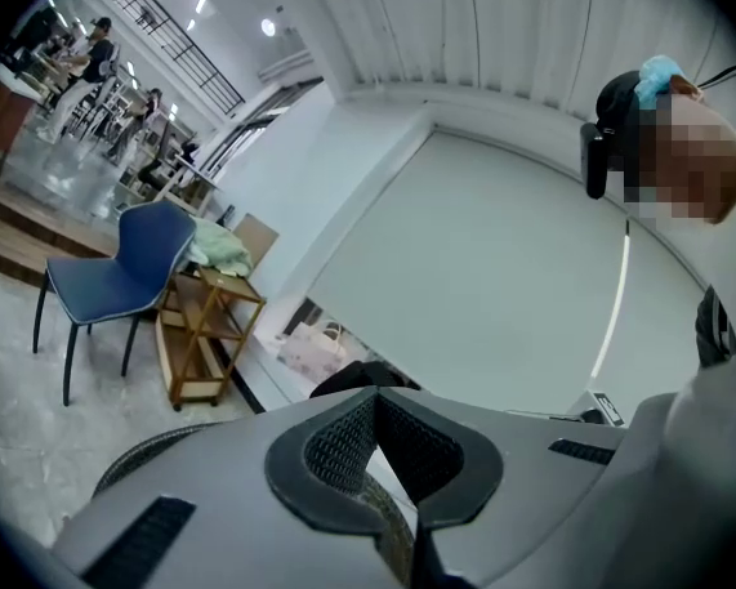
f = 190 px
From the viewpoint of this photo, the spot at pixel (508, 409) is 744 mm away.
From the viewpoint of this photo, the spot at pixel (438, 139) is 1265 mm away.
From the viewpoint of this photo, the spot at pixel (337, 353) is 1035 mm away.
